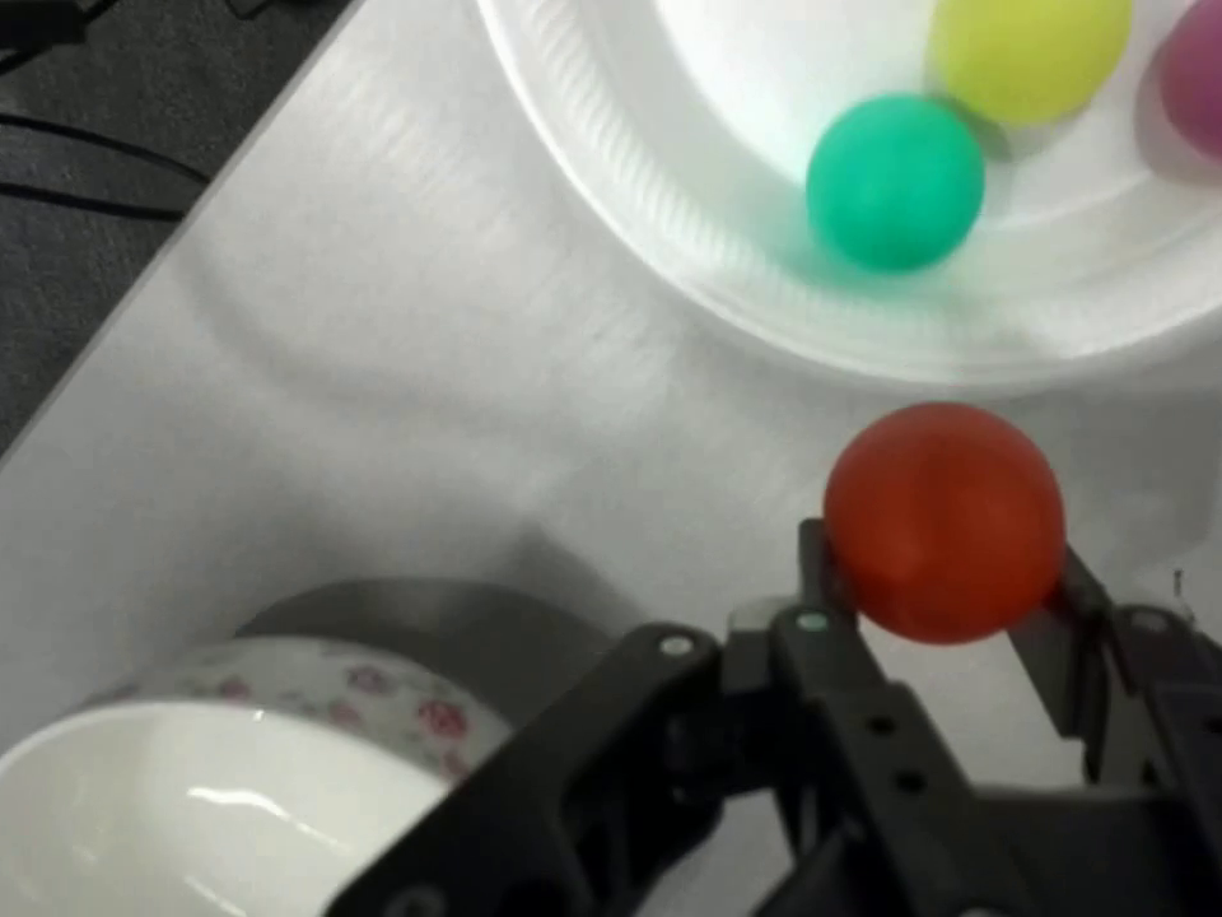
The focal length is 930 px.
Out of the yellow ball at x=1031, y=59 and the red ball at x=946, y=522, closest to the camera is the red ball.
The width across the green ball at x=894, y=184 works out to 3.9 cm.
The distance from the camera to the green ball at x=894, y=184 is 19.5 cm.
